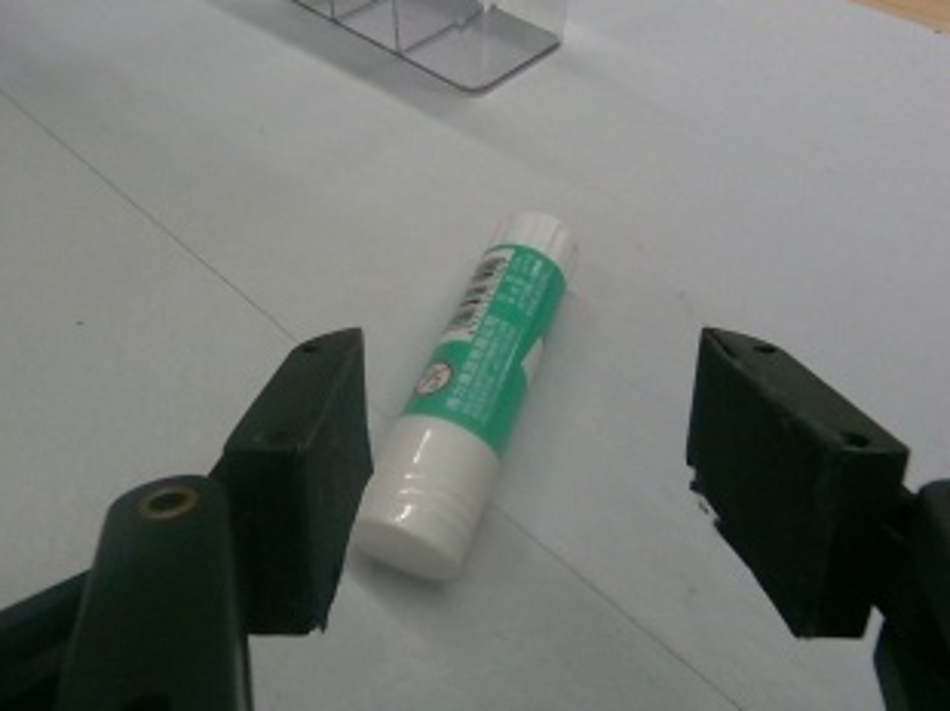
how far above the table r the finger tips The drop is 5.6 cm.
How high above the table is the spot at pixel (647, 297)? It's 0.0 cm up.
